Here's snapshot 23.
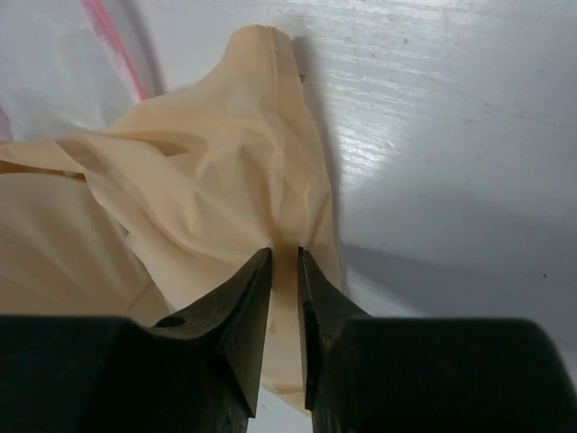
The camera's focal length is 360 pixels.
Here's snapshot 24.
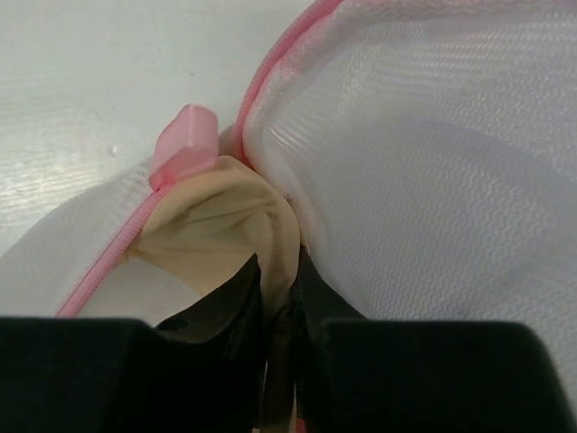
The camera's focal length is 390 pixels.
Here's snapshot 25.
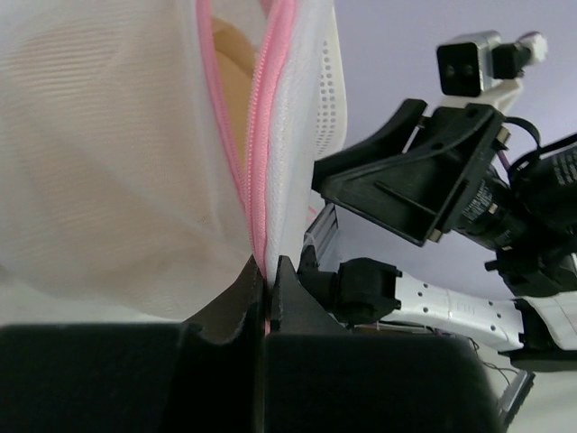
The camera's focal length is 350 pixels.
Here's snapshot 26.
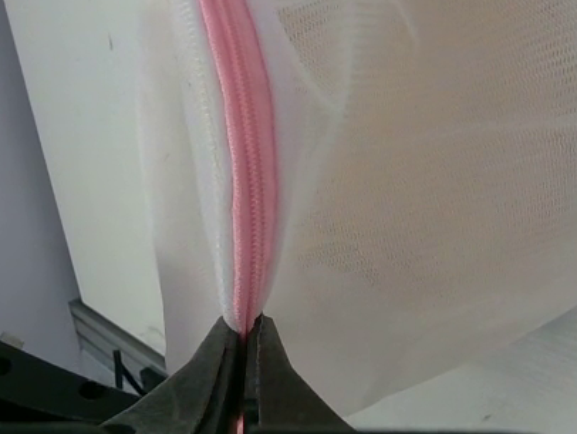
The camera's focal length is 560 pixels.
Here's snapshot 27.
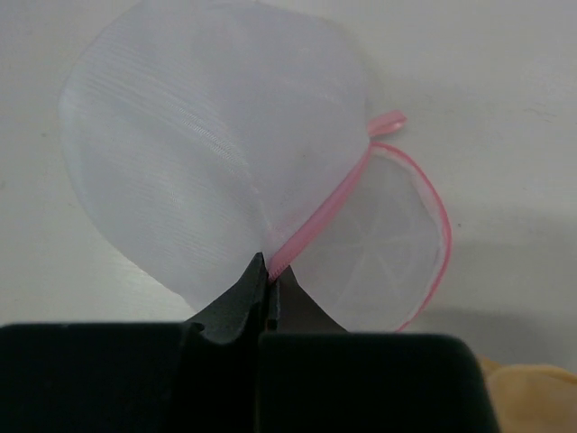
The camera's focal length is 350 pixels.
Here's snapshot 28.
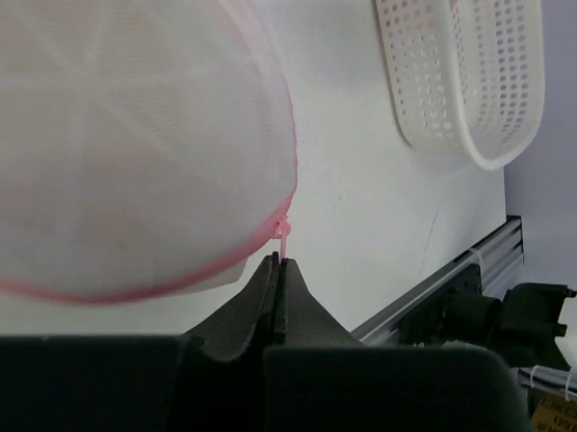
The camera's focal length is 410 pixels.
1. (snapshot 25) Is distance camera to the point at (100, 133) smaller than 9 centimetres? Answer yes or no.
No.
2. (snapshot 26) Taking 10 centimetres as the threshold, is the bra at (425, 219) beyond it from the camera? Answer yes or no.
Yes.
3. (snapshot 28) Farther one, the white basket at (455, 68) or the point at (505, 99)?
The point at (505, 99), it's more distant.
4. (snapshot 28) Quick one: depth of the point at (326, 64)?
Around 36.6 centimetres.
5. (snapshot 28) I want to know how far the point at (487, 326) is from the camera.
Estimated at 46.7 centimetres.
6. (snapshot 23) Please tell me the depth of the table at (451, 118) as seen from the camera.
The depth is 11.4 centimetres.
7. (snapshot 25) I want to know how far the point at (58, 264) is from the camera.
Looks like 20.4 centimetres.
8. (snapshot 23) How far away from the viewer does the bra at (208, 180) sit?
Looks like 15.0 centimetres.
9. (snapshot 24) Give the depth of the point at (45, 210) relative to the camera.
Its depth is about 22.0 centimetres.
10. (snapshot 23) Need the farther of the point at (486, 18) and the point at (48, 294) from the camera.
the point at (48, 294)
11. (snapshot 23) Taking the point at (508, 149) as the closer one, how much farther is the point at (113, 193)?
The point at (113, 193) sits 6.7 centimetres further back.
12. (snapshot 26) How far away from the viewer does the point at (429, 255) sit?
I'd say 22.6 centimetres.
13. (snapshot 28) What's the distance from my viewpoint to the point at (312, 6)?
35.0 centimetres from the camera.
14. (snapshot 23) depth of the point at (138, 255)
Around 18.8 centimetres.
